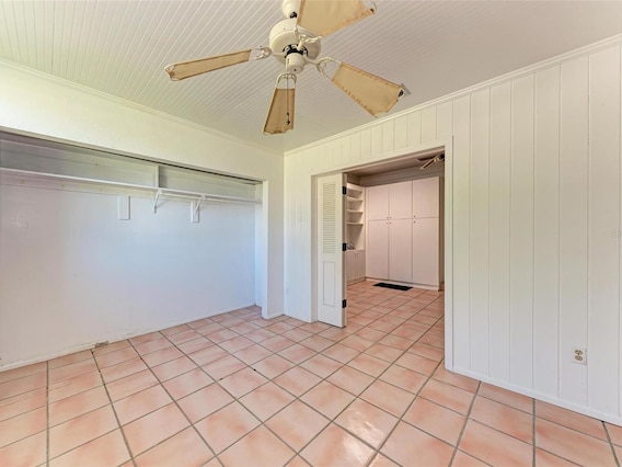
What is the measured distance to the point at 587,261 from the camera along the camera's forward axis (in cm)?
179

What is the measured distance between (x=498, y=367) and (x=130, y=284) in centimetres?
376

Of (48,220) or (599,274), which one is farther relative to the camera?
(48,220)

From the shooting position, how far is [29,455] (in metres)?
1.33

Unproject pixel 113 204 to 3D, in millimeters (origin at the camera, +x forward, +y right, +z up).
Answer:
(2752, -2248, 330)

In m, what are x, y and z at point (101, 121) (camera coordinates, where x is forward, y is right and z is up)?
(2.18, -1.89, 1.01)

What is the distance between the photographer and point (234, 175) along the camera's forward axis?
11.3ft

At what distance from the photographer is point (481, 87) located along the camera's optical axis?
7.01ft

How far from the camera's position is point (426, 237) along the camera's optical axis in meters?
5.40

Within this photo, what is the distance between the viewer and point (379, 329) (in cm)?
326

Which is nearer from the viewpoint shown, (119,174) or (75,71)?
(75,71)

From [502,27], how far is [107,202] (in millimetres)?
3714

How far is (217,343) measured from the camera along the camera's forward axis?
2777 mm

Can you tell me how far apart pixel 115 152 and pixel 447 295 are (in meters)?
3.41

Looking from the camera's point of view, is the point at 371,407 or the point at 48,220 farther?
the point at 48,220

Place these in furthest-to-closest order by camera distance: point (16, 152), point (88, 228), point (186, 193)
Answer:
point (186, 193) > point (88, 228) > point (16, 152)

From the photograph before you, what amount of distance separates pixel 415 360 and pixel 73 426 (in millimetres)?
2688

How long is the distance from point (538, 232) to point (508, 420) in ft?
4.30

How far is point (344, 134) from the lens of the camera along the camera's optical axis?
121 inches

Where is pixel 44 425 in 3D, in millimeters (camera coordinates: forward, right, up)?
(1541, -1719, -1233)

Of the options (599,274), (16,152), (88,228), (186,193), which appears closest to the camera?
(599,274)

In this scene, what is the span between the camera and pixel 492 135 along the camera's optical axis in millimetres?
2119

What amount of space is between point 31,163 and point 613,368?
482 cm
